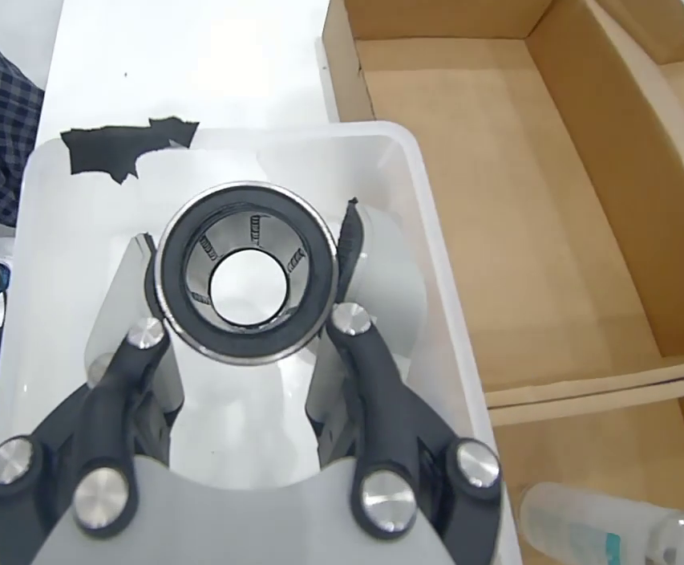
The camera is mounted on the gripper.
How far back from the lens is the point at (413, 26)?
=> 33.7 centimetres
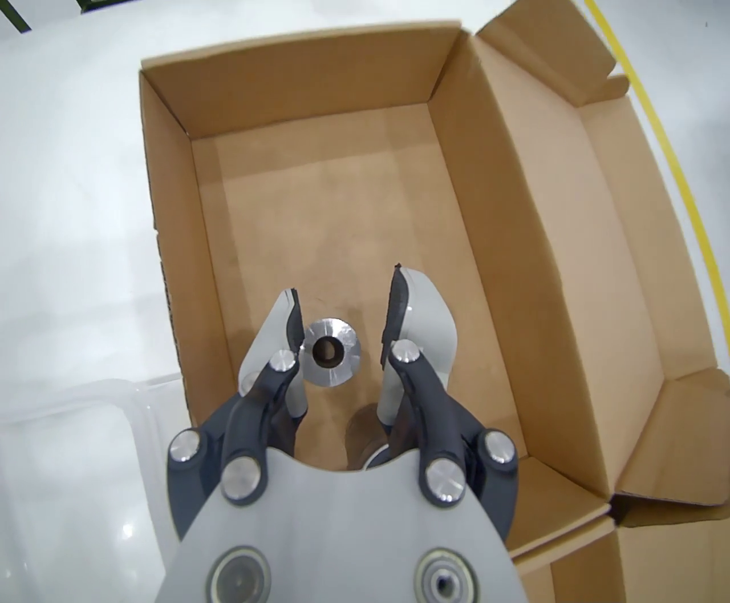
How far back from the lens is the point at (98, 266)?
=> 19.5 centimetres
